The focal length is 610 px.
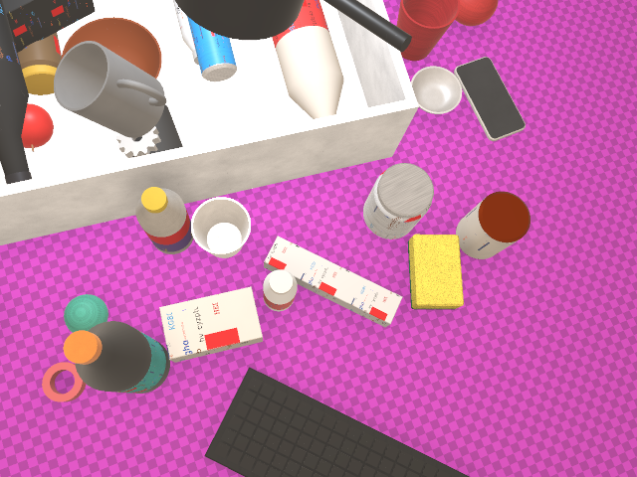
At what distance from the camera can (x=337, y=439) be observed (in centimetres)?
82.6

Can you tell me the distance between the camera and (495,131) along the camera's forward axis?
97.9 cm

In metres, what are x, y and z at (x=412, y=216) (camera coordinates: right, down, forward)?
(0.126, -0.030, 0.817)

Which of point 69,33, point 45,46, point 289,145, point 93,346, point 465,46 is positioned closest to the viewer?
point 93,346

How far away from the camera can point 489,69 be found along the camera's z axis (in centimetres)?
100.8

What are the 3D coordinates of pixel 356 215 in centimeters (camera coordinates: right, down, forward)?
(5.9, -3.6, 93.0)

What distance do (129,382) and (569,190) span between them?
722 mm

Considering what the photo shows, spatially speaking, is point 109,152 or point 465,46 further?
point 465,46

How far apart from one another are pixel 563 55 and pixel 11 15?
85.8 centimetres

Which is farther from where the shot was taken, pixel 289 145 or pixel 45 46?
pixel 45 46

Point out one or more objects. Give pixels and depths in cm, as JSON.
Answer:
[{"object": "jar", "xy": [398, 201], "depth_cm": 81.5}, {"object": "cup", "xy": [221, 227], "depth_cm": 90.2}, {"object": "bottle", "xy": [117, 358], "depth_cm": 62.4}]

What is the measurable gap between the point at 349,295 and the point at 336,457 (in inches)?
8.66

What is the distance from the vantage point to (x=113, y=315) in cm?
85.9

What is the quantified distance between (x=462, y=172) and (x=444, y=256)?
0.160 m

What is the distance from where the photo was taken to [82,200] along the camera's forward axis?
792mm

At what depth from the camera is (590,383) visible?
895mm

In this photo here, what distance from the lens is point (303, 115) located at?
0.961 meters

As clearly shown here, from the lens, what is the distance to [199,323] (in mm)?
805
